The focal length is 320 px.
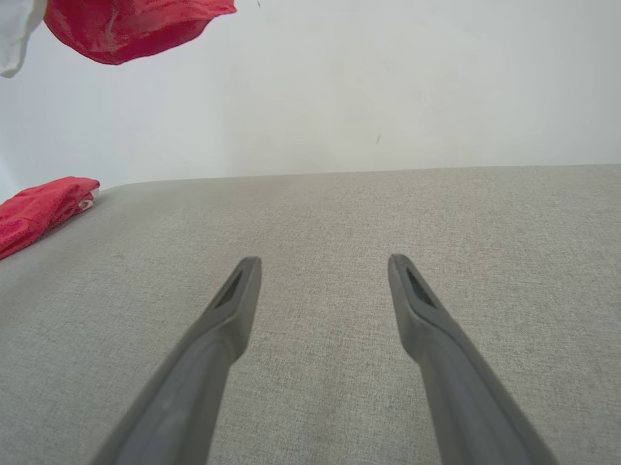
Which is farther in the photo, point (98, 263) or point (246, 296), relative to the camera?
point (98, 263)

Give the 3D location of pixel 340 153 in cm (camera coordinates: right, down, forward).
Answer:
(6.1, -15.9, 64.8)

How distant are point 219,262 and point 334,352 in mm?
150

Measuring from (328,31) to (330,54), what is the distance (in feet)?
0.112

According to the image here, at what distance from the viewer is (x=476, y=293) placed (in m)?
0.208

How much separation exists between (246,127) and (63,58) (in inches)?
17.92

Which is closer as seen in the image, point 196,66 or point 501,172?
point 501,172

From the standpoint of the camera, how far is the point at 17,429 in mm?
207

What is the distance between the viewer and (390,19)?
51.3 cm

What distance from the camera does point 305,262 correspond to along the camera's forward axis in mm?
273

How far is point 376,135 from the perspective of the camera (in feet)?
1.999

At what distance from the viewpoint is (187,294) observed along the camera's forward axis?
0.885ft

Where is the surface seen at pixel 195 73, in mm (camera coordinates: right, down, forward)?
(-228, -317, 666)

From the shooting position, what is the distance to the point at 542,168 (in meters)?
0.372

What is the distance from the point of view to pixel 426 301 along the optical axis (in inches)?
3.40

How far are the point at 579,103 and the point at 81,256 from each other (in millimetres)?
734

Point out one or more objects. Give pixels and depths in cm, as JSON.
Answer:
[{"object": "white wall", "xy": [438, 78], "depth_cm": 53.0}]

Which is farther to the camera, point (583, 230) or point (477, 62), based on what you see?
point (477, 62)
